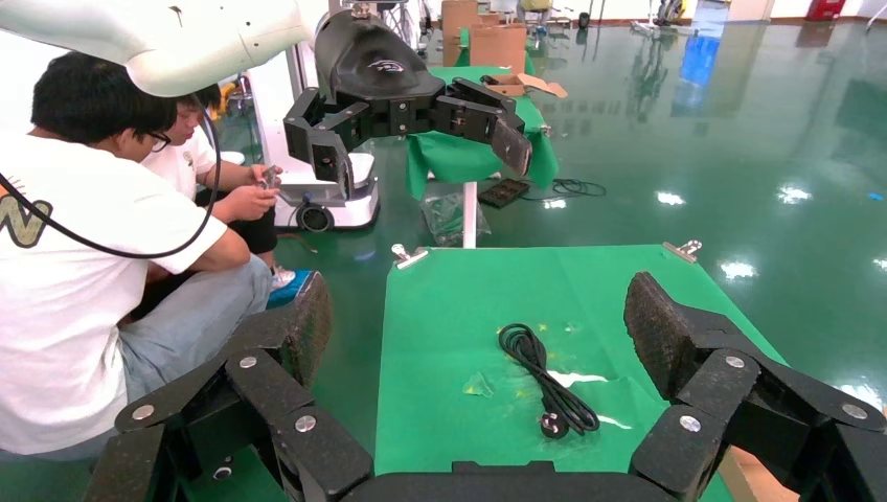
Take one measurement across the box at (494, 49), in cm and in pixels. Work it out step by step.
Physical size ≈ 29.6 cm
Edge pixels: (470, 49), (525, 49)
Size in the image = 525 − 470 = 55 px
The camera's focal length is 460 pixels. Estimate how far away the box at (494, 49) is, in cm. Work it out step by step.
Depth = focal length × physical size ÷ size in the image = 460 × 29.6 ÷ 55 = 247.6 cm
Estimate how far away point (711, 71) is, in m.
4.19
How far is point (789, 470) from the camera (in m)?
0.09
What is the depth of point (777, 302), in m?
1.86
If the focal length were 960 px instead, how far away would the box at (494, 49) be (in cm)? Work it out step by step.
Depth = focal length × physical size ÷ size in the image = 960 × 29.6 ÷ 55 = 516.7 cm
